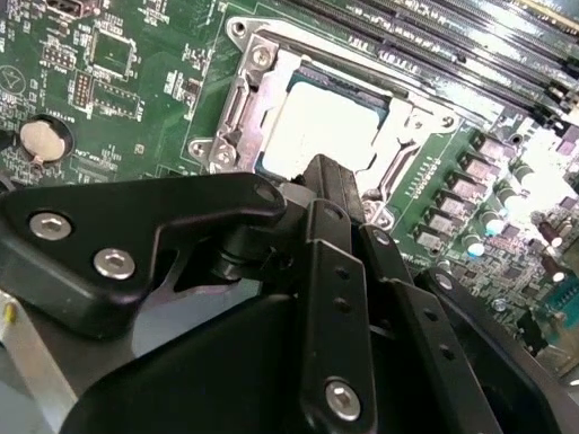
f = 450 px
Distance of the cpu at pixel (x=324, y=125) from the lens? [metres]
0.187 meters

depth from camera for the surface at (x=368, y=17)
[metres]
0.168 meters

What is the direct line distance between the cpu at pixel (x=324, y=125) and the surface at (x=512, y=29)? [metres]
0.080 meters

So how much further back is the surface at (x=10, y=160) than the surface at (x=334, y=211), then? [metres]
0.089 meters

Work out how far the surface at (x=453, y=47) is from the camera's viewpoint. [metres]
0.172 meters

Looking at this photo, what's the depth of the surface at (x=284, y=297)? [metres]
0.092 meters

